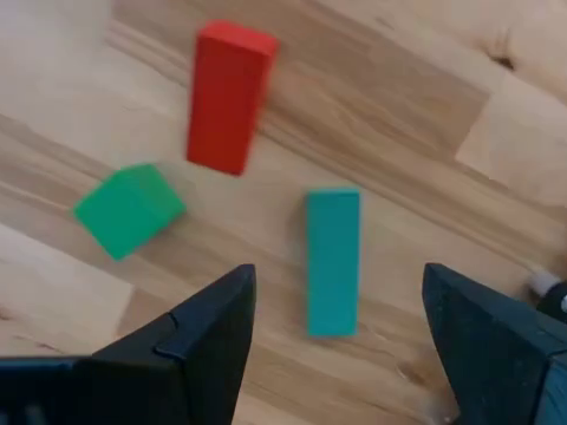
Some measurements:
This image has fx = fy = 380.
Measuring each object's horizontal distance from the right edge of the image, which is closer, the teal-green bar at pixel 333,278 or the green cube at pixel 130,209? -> the teal-green bar
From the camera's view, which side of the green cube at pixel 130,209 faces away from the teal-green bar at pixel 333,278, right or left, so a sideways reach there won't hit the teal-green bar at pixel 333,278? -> left
